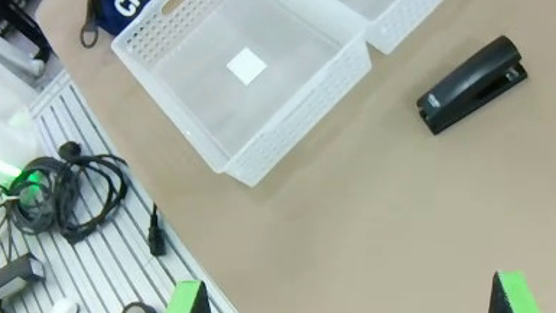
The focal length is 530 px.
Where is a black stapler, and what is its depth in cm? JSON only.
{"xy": [491, 71], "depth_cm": 49.3}
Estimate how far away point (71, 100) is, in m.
0.95
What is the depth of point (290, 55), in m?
0.64
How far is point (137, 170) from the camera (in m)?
0.63
